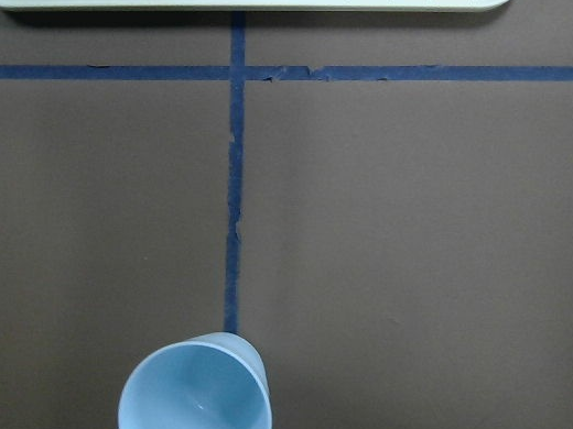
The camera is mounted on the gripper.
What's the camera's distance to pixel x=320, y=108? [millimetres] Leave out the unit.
342
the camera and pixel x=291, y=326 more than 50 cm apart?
No.
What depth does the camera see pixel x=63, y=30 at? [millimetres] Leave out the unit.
351
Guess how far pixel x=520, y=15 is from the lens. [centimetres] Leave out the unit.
33.9
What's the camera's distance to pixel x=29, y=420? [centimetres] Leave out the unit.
34.1
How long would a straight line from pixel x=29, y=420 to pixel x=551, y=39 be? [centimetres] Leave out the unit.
43.2
